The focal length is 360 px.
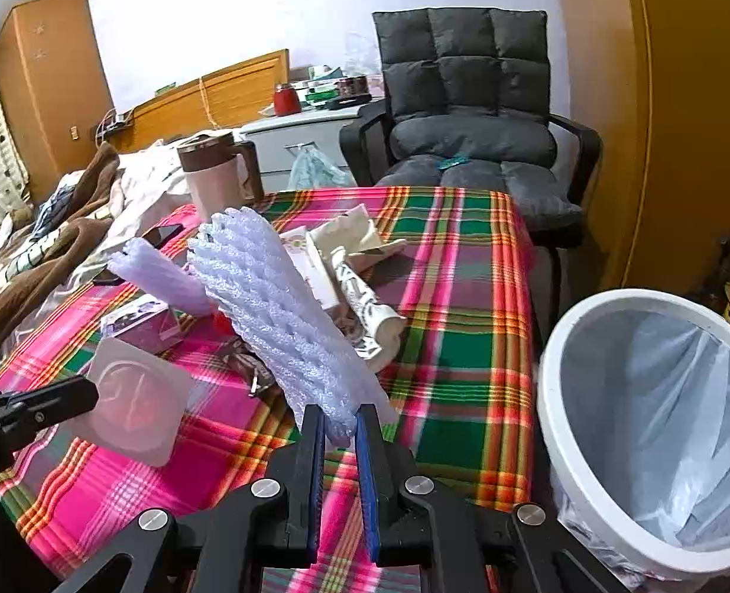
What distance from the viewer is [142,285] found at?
244 millimetres

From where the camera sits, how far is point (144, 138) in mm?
1639

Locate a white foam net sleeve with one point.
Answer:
(283, 324)

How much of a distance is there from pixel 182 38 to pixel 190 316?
181.4cm

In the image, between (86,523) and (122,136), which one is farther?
(122,136)

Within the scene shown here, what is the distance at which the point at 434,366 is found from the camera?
0.767ft

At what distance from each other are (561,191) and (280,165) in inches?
31.19

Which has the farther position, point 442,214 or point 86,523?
point 442,214

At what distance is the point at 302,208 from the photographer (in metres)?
0.498

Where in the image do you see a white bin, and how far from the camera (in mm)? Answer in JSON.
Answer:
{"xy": [550, 402], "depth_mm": 186}

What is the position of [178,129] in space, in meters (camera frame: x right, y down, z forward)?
(-0.911, -0.866, 1.516)

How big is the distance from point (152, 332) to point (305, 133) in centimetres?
84.2

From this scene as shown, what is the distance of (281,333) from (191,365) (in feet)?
0.584

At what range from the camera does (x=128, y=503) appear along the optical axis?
16.0 cm

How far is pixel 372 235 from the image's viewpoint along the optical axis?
34.4 cm

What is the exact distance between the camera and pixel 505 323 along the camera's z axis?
25.7 cm

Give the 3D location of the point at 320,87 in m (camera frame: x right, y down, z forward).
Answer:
(-0.132, -0.692, 1.049)

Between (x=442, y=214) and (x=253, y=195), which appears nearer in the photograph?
(x=442, y=214)

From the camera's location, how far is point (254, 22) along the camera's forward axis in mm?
1183
